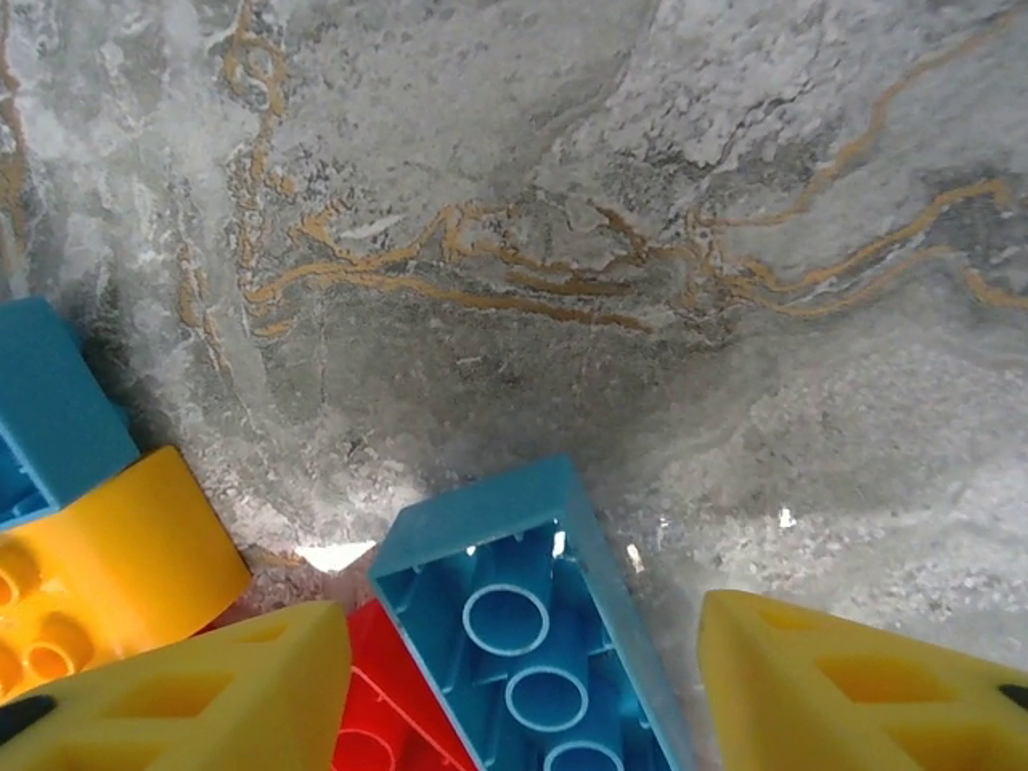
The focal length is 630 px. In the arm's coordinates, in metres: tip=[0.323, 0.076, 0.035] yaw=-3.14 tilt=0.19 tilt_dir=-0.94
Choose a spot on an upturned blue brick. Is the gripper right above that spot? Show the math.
Upturned blue brick: pixel (482, 562)
Where the gripper would land: (523, 623)
Error right in the image ~ -0.007 m
Error up in the image ~ 0.007 m
Image right, in the arm's axes = (cos(yaw), sin(yaw)) = (cos(-3.14), sin(-3.14)) = (-1.000, -0.002)
Image up, in the arm's axes = (-sin(yaw), cos(yaw)) = (0.002, -1.000)
Move = error right * image right + error up * image up = -0.007 * (-1.000, -0.002) + 0.007 * (0.002, -1.000) = (0.007, -0.007) m
Target = tip + move = (0.323, 0.076) + (0.007, -0.007) = (0.330, 0.069) m
Length of the move = sqrt(0.007**2 + (-0.007)**2) = 0.010 m
Lined up (within 0.02 m)? 0.010 < 0.02, so yes
